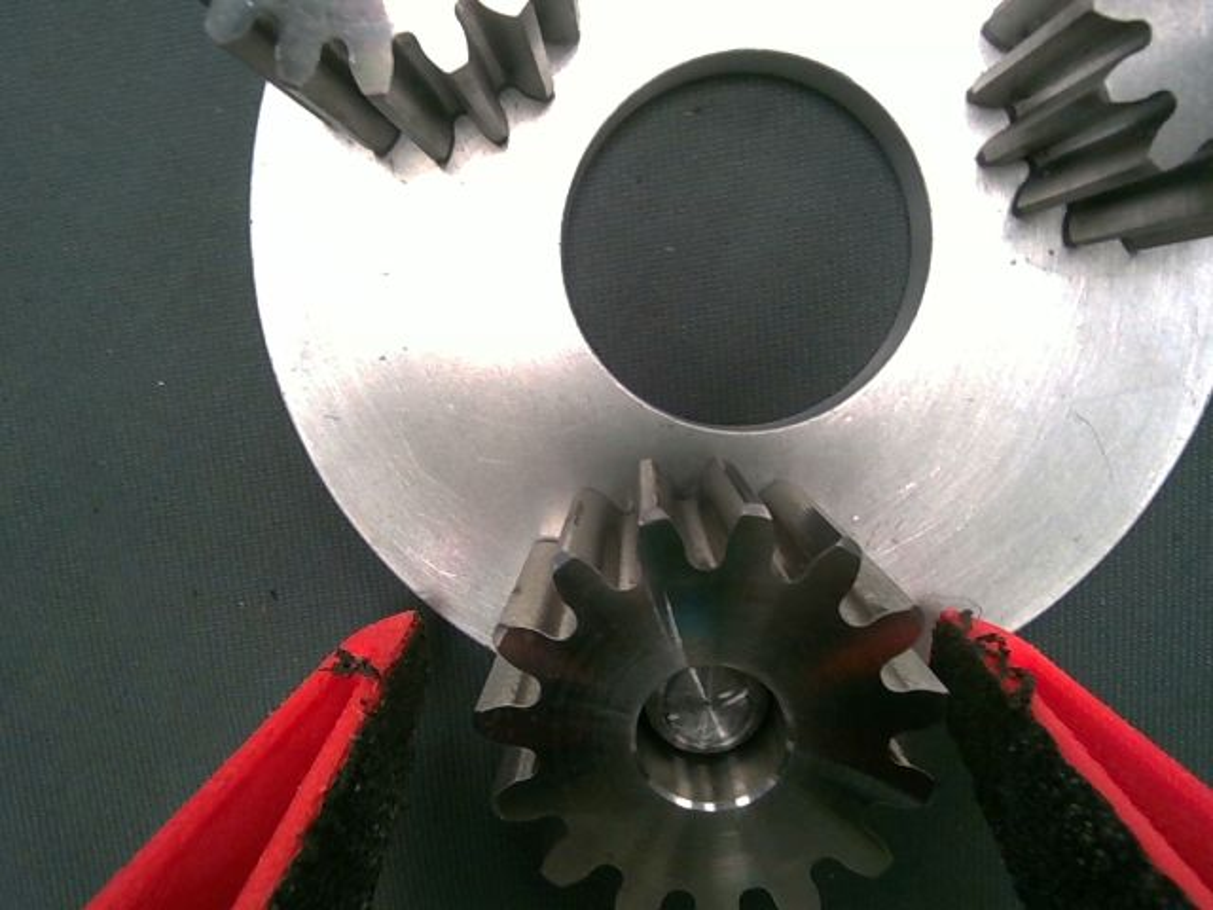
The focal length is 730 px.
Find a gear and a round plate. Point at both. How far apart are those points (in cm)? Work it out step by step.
Gear: pixel (702, 691), depth ≈ 8.5 cm
Round plate: pixel (1013, 435), depth ≈ 10.2 cm
Offset in the image plane ≈ 5.5 cm
Depth offset = 10.2 - 8.5 = 1.7 cm
Straight-line distance = √(offset in the image plane² + depth offset²) = √(5.5² + 1.7²) = 5.8 cm
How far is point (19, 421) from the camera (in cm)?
11.3
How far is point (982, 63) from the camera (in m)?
0.09
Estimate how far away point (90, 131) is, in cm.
10.5
